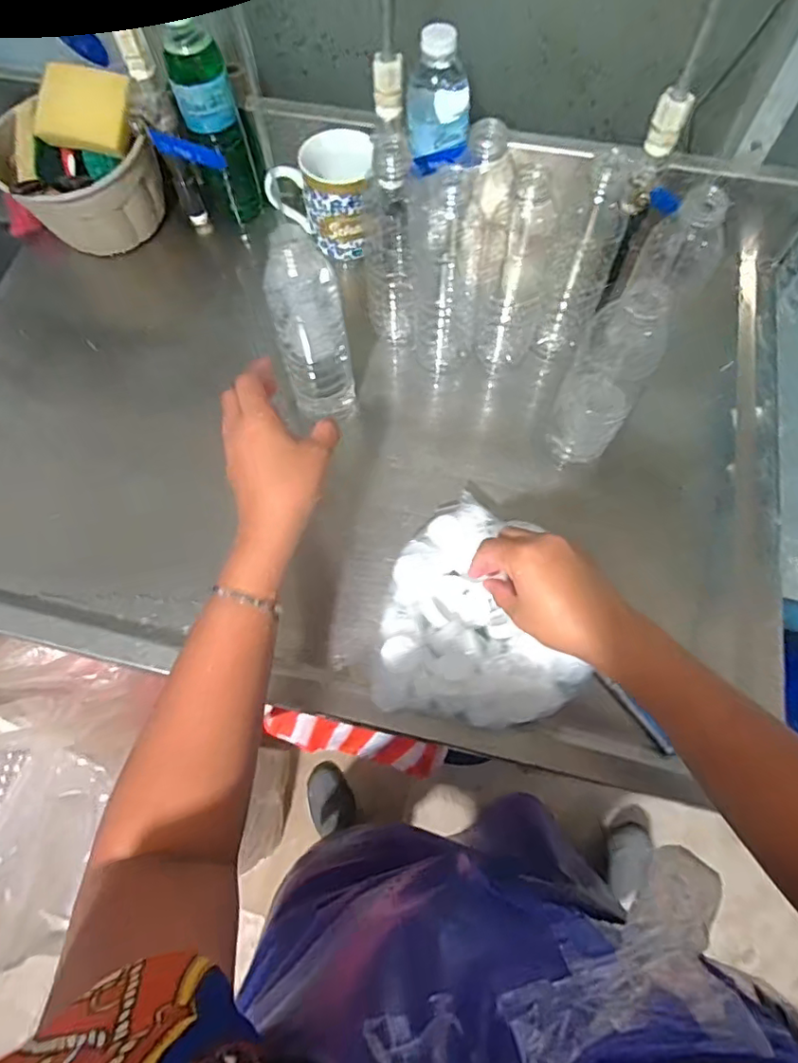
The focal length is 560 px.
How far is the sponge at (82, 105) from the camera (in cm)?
60.8
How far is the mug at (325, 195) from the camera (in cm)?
63.6
